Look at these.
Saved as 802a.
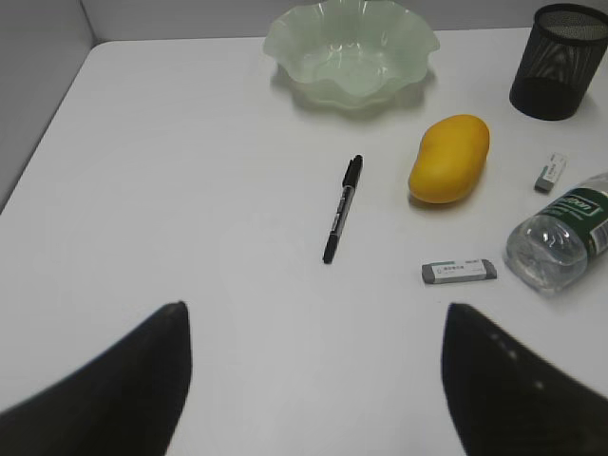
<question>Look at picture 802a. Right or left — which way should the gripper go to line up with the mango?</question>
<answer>right</answer>
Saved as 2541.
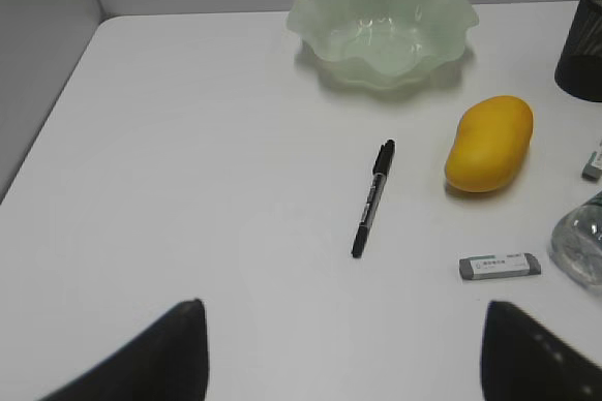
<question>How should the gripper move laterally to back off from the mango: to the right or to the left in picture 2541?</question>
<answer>left</answer>
